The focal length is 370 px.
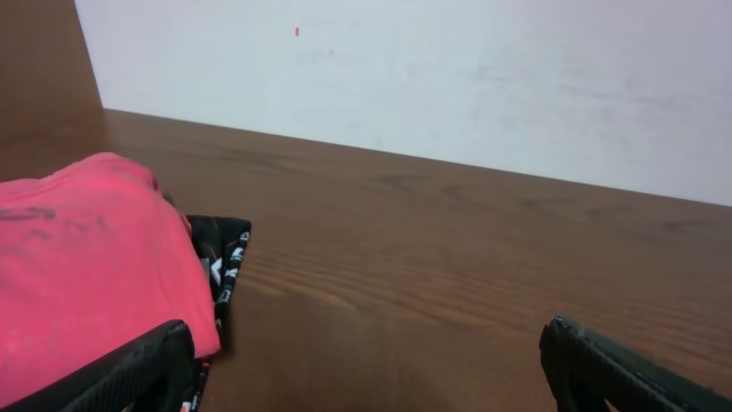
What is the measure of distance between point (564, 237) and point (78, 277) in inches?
18.81

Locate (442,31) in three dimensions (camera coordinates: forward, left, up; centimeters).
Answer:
(51.9, -10.2, 24.6)

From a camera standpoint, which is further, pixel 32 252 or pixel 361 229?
pixel 361 229

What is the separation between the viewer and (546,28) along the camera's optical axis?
498 millimetres

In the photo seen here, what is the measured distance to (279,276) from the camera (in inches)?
13.58

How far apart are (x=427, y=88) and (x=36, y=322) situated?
51.0 cm

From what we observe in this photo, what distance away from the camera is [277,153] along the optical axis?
1.863ft

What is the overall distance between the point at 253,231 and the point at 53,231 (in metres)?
0.174

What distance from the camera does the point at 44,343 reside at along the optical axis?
194 millimetres

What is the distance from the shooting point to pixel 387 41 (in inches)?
21.13

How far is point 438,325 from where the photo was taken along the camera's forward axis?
0.316m

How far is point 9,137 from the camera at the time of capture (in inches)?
20.51

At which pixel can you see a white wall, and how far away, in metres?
(459, 79), 0.547 metres

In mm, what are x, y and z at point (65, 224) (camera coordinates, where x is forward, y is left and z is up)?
(259, 214, -13)

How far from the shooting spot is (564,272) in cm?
39.5

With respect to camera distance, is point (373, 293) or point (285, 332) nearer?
point (285, 332)

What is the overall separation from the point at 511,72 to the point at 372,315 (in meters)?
0.410

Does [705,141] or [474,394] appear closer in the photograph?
[474,394]
